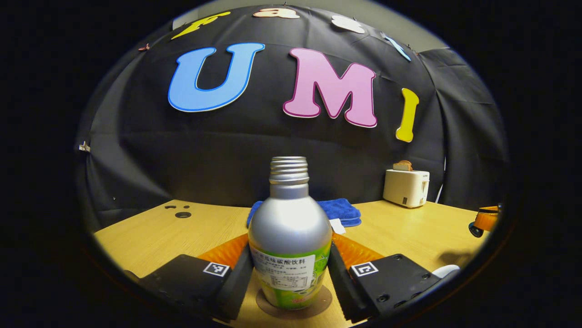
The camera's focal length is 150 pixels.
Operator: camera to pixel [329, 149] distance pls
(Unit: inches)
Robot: Roughly 17.2in.
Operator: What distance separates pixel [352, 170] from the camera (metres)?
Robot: Looks like 0.465m.
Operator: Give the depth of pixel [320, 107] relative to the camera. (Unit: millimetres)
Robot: Roughly 401mm.
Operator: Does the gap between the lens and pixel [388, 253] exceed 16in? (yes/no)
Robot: No.
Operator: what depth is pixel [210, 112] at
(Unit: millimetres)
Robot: Roughly 351mm.
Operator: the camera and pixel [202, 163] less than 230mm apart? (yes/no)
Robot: No.
